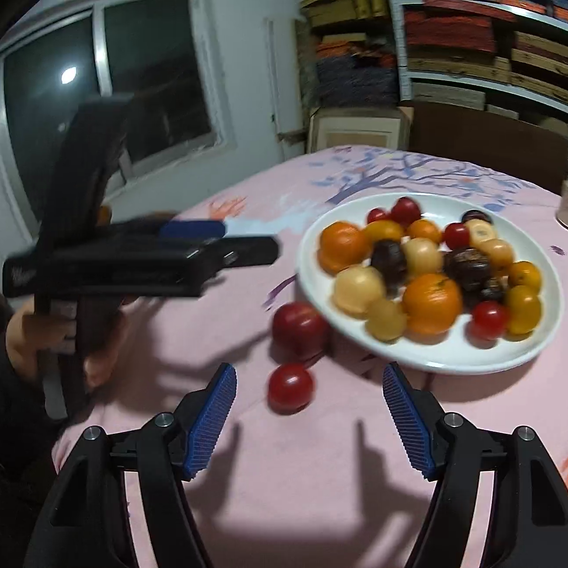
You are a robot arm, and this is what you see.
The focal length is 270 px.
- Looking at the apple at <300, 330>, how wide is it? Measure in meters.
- 0.041 meters
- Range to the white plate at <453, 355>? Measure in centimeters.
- 16.9 centimeters
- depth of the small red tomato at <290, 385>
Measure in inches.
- 6.1 inches
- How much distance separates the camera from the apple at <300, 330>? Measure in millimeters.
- 172 millimeters
